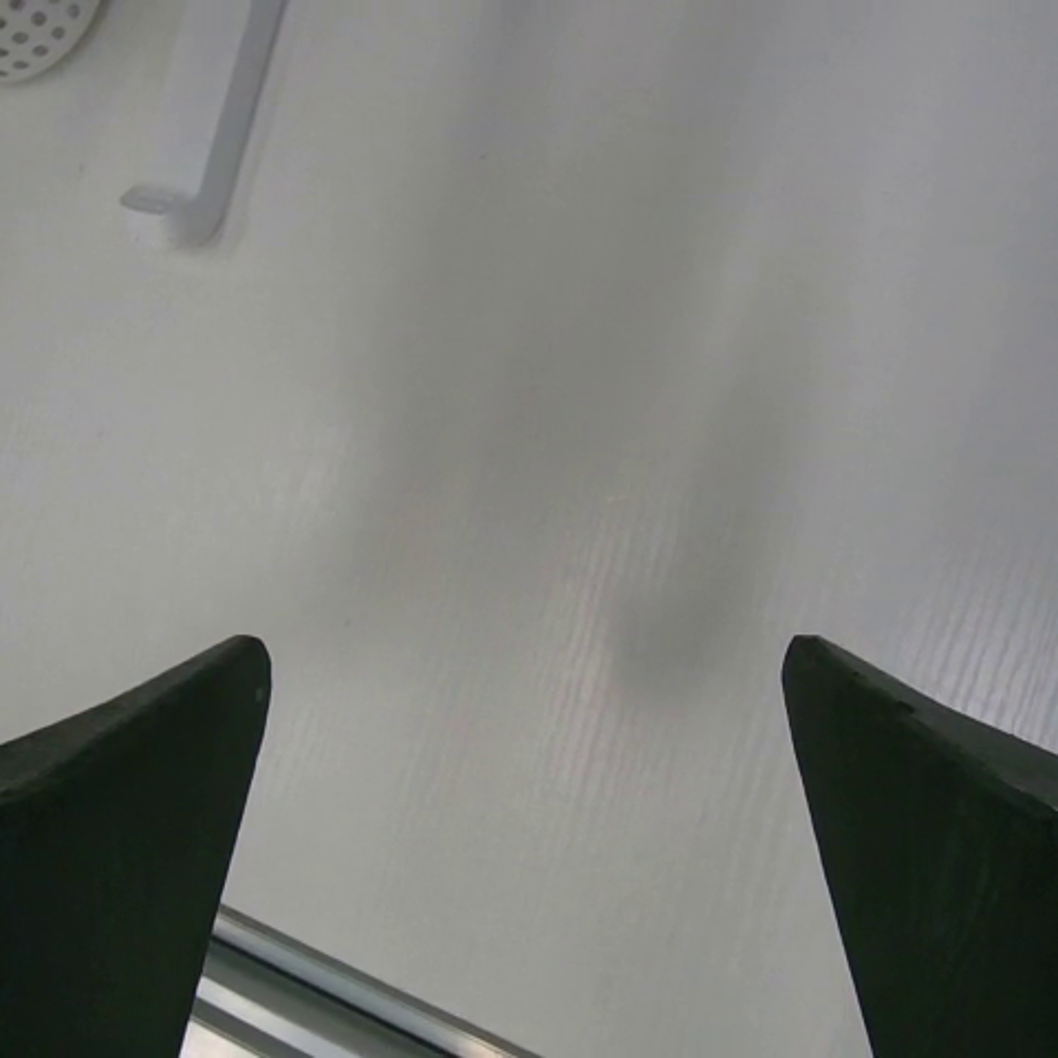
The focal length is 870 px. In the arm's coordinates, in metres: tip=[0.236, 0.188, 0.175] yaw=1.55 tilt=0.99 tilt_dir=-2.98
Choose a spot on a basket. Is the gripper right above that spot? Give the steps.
Basket: pixel (1, 42)
Where the gripper would land: (651, 637)
Error right in the picture ≈ -0.260 m
Error up in the picture ≈ 0.238 m
Picture right, in the arm's axes = (cos(yaw), sin(yaw)) = (cos(1.55), sin(1.55)) = (0.021, 1.000)
Picture up, in the arm's axes = (-sin(yaw), cos(yaw)) = (-1.000, 0.021)
Move = error right × picture right + error up × picture up = -0.260 × (0.021, 1.000) + 0.238 × (-1.000, 0.021) = (-0.243, -0.255) m
New position = tip + move = (0.236, 0.188) + (-0.243, -0.255) = (-0.007, -0.067) m
Length of the move = √((-0.243)² + (-0.255)²) = 0.352 m
Lined up (within 0.02 m)? 0.352 ≥ 0.02, so no
